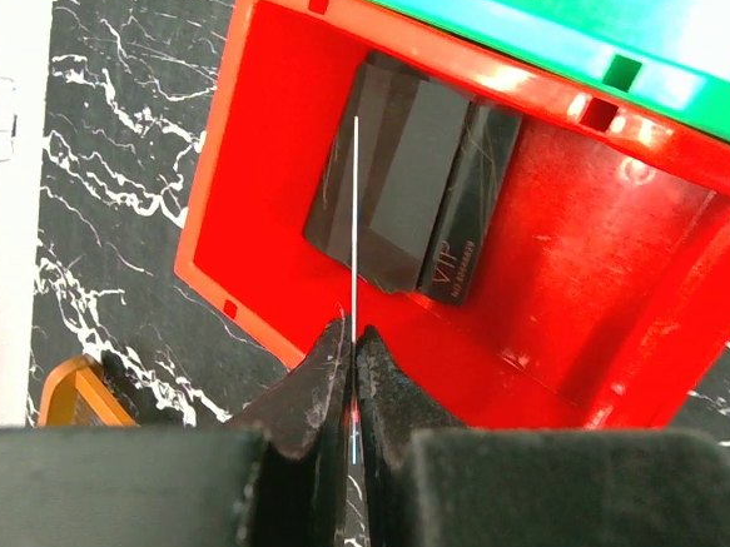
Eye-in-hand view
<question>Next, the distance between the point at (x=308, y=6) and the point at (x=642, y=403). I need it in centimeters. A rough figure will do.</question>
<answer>Somewhere around 16 cm.</answer>
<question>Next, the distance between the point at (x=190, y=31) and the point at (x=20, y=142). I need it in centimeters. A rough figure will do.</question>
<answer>Somewhere around 22 cm.</answer>
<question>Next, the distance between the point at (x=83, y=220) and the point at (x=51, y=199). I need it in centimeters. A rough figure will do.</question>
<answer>Somewhere around 4 cm.</answer>
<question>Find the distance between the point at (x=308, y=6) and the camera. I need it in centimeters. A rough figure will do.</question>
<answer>It's roughly 16 cm from the lens.</answer>
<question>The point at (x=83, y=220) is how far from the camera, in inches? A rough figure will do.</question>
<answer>That's 16 in.</answer>
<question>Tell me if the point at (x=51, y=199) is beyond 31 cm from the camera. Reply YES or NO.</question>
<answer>YES</answer>
